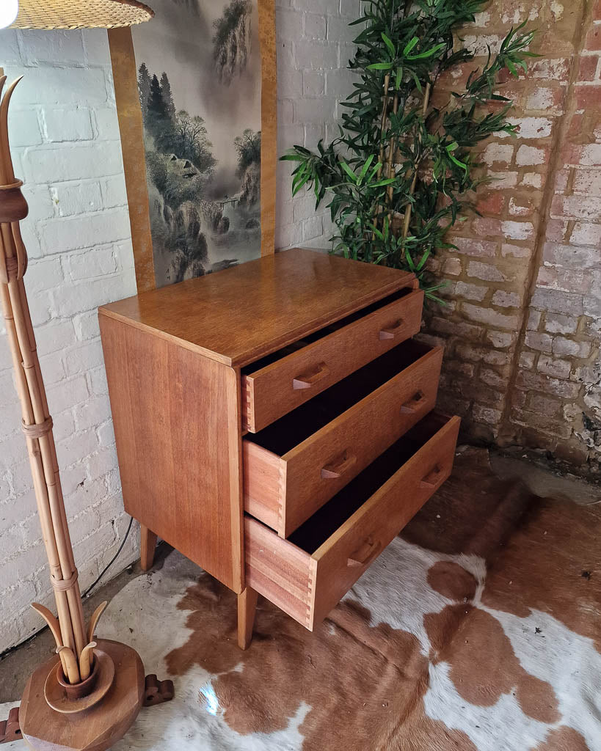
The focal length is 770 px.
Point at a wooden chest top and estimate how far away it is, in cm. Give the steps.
Pixel: (259, 303)
Edges: (99, 314), (412, 278)
Size in pixels = √((412 − 99)² + (314 − 278)²) = 315 px
Real size ≈ 70.5 cm
Distance from the camera = focal length × real size ÷ size in pixels = 770 × 70.5 ÷ 315 = 172.3 cm
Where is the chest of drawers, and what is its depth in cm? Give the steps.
Pixel: (277, 424)
Edges: (249, 264), (312, 625)
Size in pixels = √((312 − 249)² + (625 − 264)²) = 366 px
Real size ≈ 80.1 cm
Distance from the camera = focal length × real size ÷ size in pixels = 770 × 80.1 ÷ 366 = 168.5 cm
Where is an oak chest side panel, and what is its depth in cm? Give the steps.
Pixel: (178, 446)
Edges: (137, 329), (234, 590)
Size in pixels = √((234 − 137)² + (590 − 329)²) = 278 px
Real size ≈ 60.1 cm
Distance from the camera = focal length × real size ÷ size in pixels = 770 × 60.1 ÷ 278 = 166.5 cm
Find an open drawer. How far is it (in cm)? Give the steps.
Pixel: (350, 525)
Edges: (267, 597), (458, 429)
Size in pixels = √((458 − 267)² + (597 − 429)²) = 254 px
Real size ≈ 56.1 cm
Distance from the camera = focal length × real size ÷ size in pixels = 770 × 56.1 ÷ 254 = 170.1 cm
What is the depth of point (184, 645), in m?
1.813
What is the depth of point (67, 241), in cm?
163.6
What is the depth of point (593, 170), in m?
2.099
